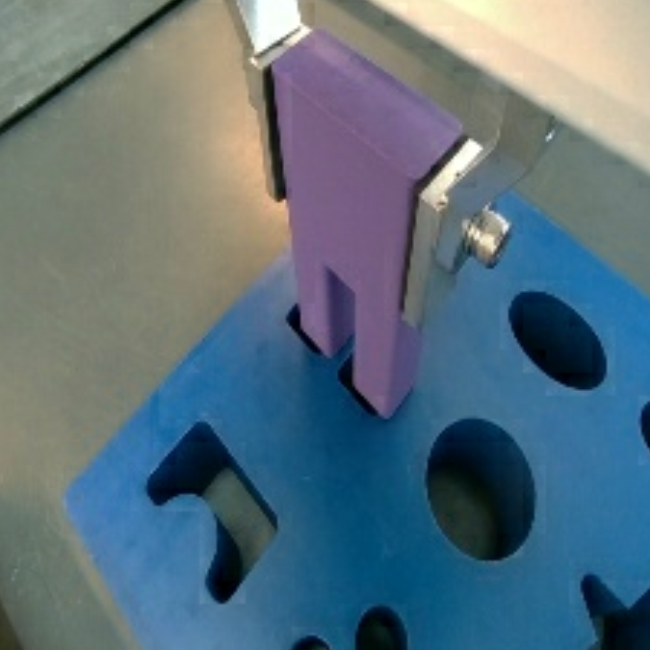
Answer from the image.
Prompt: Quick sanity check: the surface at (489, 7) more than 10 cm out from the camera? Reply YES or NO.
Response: NO

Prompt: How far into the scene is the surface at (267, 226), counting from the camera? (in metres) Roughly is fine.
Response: approx. 0.30 m

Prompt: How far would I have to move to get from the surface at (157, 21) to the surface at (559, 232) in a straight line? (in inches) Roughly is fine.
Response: approx. 14 in

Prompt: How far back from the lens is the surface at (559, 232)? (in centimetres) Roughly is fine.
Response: approx. 22 cm

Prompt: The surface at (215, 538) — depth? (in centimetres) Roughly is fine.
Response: approx. 17 cm

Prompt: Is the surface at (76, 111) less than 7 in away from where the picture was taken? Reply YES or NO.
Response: NO

